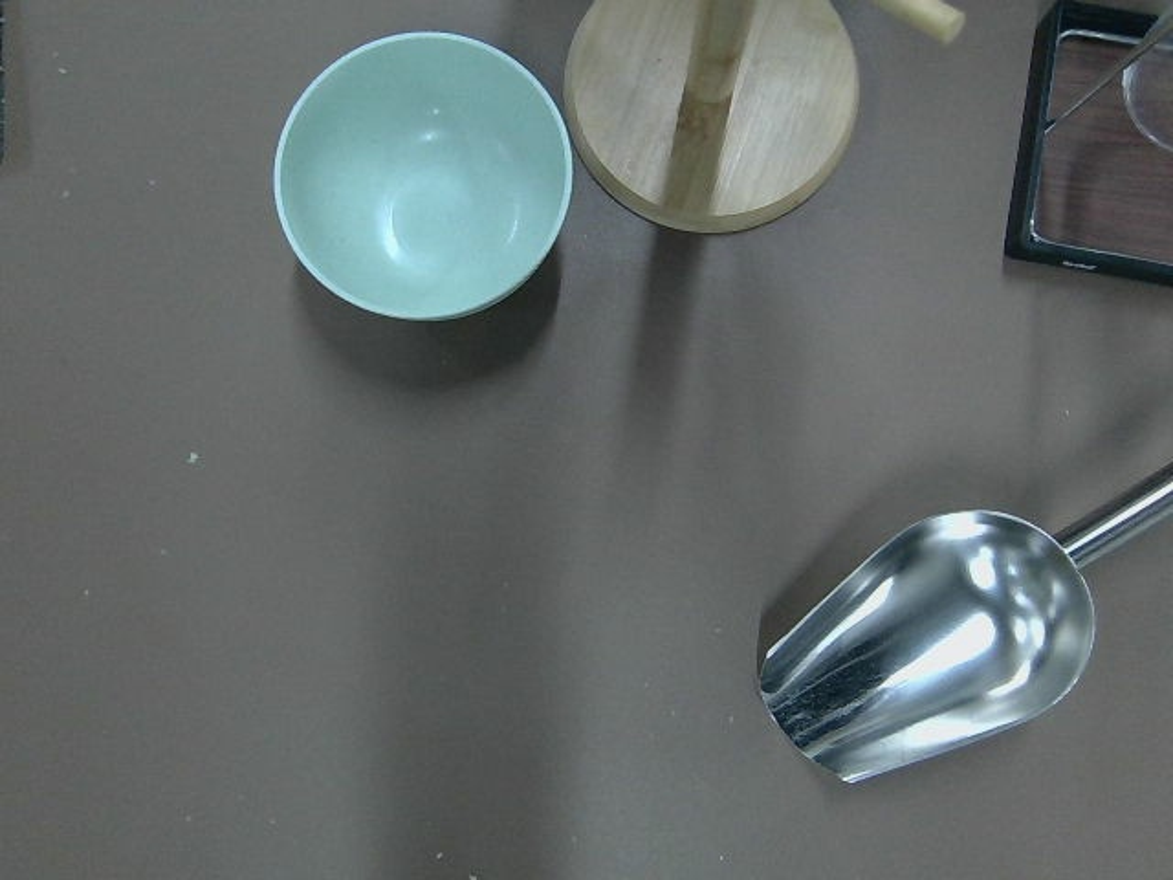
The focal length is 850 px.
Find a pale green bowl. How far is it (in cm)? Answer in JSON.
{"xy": [422, 169], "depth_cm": 42.8}
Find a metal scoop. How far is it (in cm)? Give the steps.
Location: (955, 637)
Endpoints: (943, 515), (1020, 721)
Apparent span = sqrt((1020 - 943)^2 + (721 - 515)^2) = 220 px
Actual span ≈ 9.6 cm
Distance from the camera = focal length * actual span / apparent span = 850 * 9.6 / 220 = 37.1 cm
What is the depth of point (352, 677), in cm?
41.3
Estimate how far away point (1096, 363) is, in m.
0.422
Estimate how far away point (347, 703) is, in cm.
41.2
